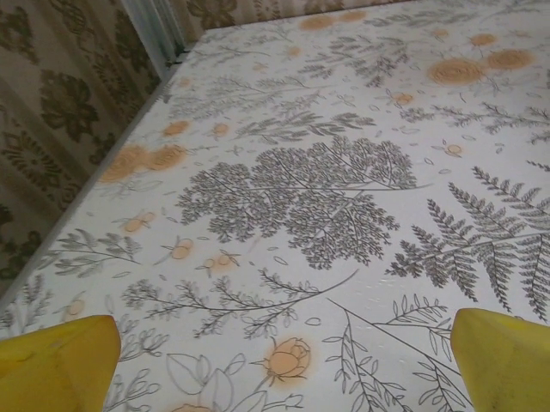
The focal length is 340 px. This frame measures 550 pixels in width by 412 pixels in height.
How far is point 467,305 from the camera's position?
0.489ft

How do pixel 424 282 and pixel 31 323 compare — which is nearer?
pixel 424 282

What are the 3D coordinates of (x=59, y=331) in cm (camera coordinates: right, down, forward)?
(-5.3, 3.1, 8.1)

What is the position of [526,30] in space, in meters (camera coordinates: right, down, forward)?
(0.211, -0.149, 0.281)

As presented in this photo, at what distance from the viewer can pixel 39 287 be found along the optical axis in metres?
0.209

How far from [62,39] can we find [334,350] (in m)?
0.376

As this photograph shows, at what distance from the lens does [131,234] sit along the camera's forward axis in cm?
22.2

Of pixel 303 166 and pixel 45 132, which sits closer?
pixel 303 166

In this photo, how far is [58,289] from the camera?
0.671 ft

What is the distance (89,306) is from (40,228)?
163 millimetres

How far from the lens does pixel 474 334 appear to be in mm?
83

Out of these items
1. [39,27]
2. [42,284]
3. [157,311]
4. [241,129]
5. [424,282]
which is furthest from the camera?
[39,27]

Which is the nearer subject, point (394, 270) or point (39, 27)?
point (394, 270)

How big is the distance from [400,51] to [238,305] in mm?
265

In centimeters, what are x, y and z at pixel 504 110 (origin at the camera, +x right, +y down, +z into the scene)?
(15.4, -6.5, 22.5)

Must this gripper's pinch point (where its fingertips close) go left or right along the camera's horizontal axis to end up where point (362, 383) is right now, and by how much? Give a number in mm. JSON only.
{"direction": "right", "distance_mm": 33}

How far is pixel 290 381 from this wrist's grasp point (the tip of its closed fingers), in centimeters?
6.5

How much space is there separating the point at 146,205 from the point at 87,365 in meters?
0.169

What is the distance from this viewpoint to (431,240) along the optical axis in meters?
0.173

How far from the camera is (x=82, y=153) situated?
0.350 meters

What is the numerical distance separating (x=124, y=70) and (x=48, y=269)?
286mm

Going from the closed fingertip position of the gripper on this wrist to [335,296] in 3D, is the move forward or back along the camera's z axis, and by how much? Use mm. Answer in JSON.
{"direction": "forward", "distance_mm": 71}

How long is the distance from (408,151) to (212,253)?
0.141 m

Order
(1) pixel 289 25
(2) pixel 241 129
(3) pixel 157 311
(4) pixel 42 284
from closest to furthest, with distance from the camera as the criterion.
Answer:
(3) pixel 157 311 < (4) pixel 42 284 < (2) pixel 241 129 < (1) pixel 289 25

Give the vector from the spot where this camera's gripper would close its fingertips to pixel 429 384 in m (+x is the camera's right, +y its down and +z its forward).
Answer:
(0.059, 0.037, 0.039)

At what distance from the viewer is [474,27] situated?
0.303 m

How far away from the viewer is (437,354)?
139 millimetres
